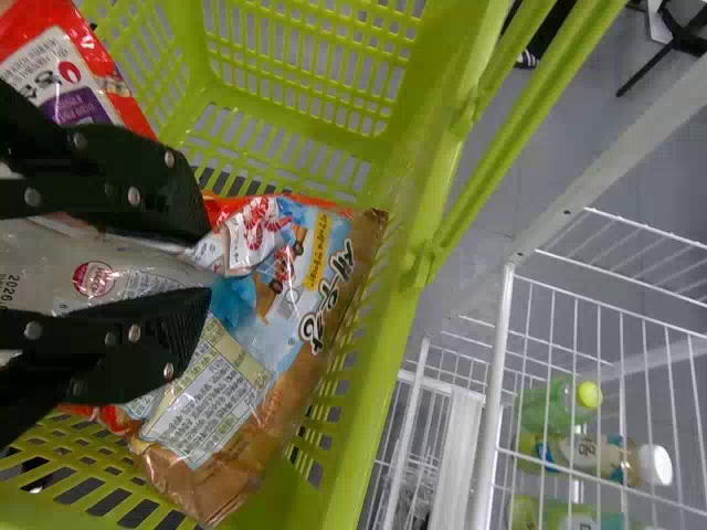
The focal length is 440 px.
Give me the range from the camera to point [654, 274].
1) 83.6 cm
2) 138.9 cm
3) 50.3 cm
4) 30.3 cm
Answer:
2)
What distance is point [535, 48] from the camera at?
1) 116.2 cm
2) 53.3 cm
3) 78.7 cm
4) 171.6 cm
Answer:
4)
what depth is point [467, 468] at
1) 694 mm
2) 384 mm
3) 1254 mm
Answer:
1)
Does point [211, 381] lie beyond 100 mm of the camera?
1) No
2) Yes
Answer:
2)
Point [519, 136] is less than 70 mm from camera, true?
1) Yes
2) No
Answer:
2)
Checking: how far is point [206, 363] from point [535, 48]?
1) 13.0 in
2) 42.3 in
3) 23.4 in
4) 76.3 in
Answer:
4)
